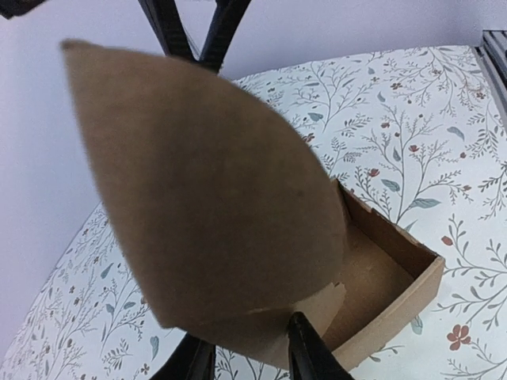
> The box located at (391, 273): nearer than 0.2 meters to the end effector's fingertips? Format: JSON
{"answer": true}
